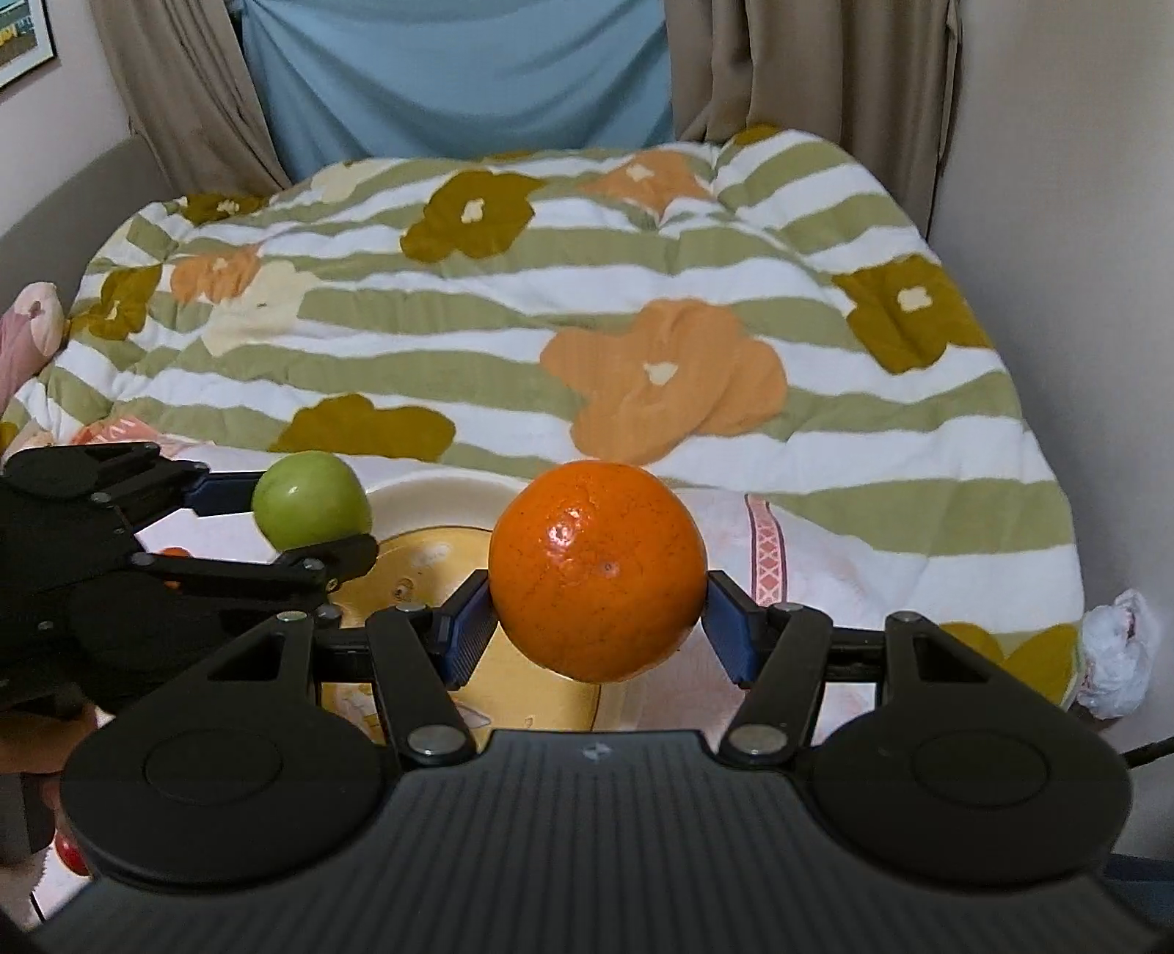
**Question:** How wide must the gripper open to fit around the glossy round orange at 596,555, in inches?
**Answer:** 2.1

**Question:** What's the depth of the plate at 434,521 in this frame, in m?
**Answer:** 0.282

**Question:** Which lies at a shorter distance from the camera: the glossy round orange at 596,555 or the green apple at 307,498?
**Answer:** glossy round orange

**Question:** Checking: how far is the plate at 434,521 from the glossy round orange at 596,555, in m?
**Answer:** 0.186

